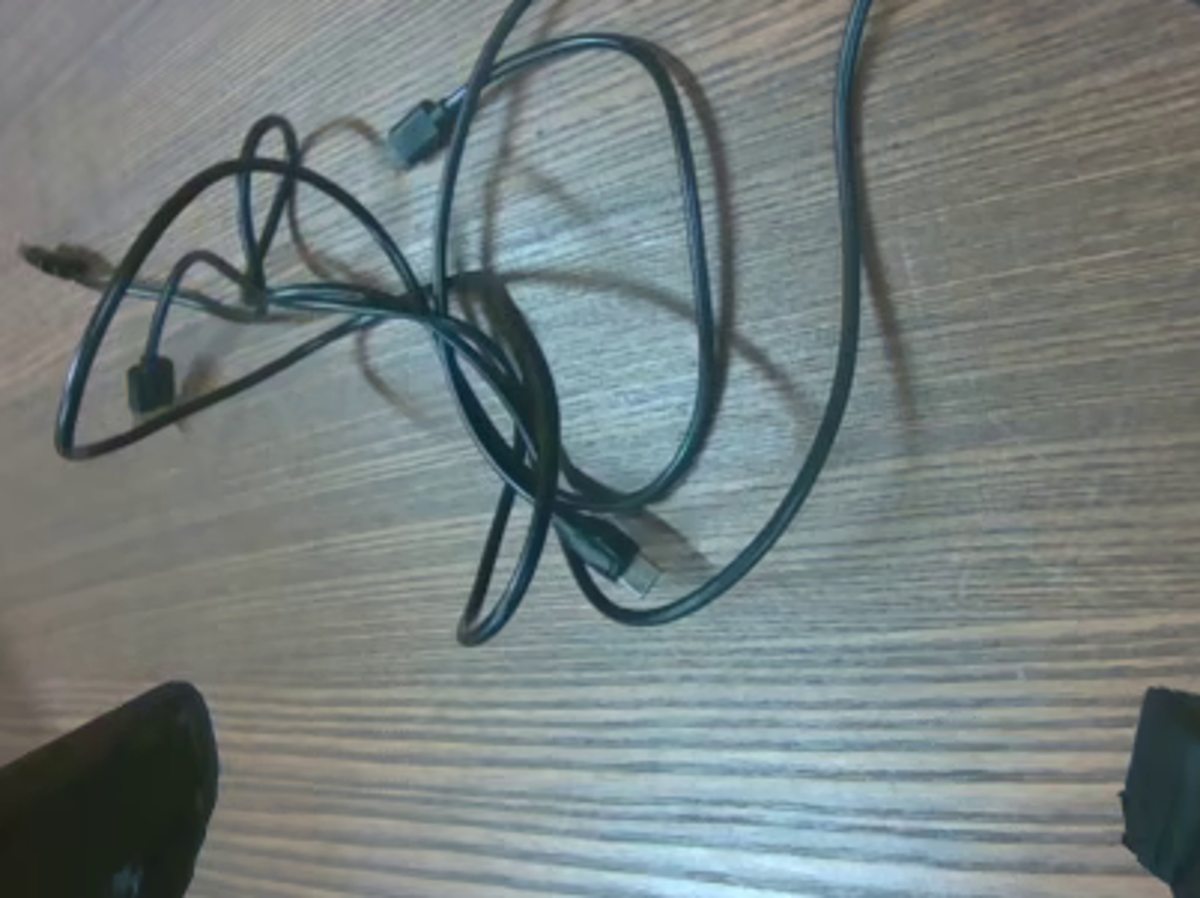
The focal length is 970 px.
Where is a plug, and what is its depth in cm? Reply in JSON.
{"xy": [592, 535], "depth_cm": 22.6}
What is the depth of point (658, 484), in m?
0.223
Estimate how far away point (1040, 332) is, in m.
0.178
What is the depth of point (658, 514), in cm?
22.8
